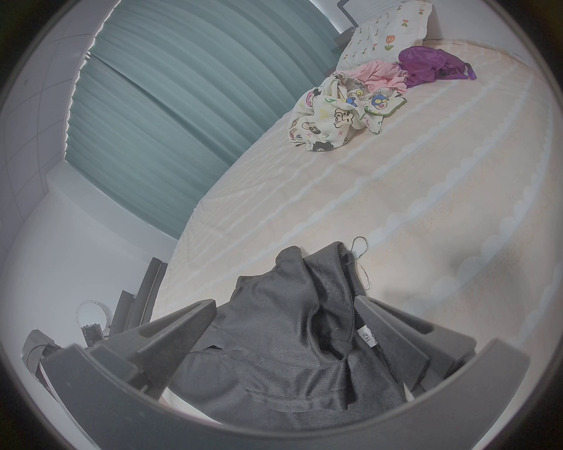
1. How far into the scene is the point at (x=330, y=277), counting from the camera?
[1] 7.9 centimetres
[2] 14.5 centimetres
[2] 14.5 centimetres
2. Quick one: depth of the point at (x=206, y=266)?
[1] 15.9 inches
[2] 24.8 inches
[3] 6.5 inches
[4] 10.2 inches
[1] 15.9 inches
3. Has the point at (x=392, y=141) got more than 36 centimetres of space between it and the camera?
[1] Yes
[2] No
[2] No
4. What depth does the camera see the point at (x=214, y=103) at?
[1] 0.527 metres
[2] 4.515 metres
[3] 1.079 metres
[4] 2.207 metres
[3] 1.079 metres
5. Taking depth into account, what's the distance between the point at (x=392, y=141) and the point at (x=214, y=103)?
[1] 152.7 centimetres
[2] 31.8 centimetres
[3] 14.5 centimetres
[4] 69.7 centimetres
[1] 152.7 centimetres
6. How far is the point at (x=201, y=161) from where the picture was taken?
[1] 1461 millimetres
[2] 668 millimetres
[1] 1461 millimetres
